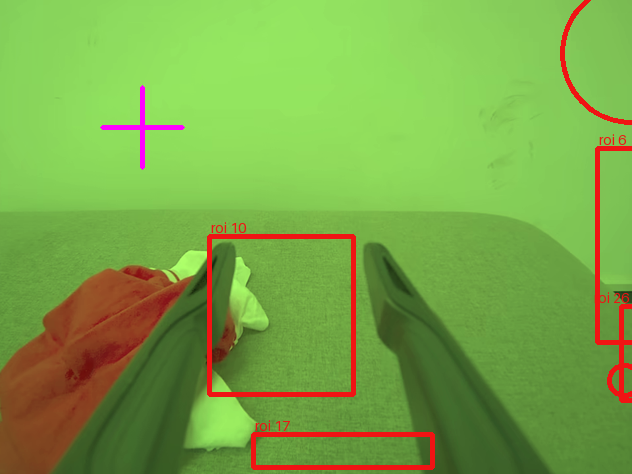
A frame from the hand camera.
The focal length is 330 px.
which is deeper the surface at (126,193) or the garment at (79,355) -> The surface at (126,193)
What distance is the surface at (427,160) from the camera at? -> 63.7 centimetres
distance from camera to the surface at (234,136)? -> 61.2 centimetres
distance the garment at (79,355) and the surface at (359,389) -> 19.3 centimetres
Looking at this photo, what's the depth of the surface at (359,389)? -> 24.7 centimetres
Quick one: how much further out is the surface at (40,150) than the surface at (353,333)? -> 33.8 centimetres
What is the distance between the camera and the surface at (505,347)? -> 28.5 centimetres
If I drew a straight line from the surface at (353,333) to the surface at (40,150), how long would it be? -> 75.2 centimetres
